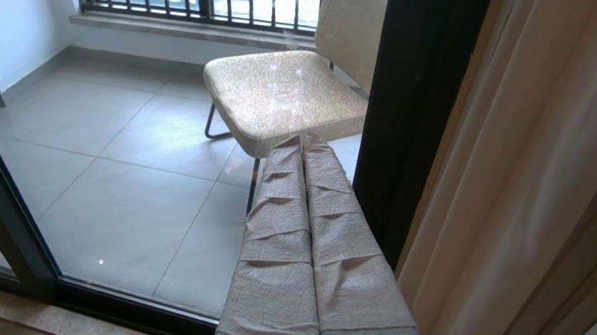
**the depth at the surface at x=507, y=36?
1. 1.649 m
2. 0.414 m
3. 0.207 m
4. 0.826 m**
2. 0.414 m

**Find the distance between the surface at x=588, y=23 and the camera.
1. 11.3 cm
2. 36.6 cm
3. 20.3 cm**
2. 36.6 cm

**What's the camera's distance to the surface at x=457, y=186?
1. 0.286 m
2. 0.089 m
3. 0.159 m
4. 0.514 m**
4. 0.514 m

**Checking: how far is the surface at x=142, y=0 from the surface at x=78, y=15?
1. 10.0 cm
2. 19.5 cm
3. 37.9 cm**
3. 37.9 cm

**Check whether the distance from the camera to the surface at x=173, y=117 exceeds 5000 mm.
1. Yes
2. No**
2. No

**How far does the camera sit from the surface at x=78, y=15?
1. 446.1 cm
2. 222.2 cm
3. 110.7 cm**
2. 222.2 cm

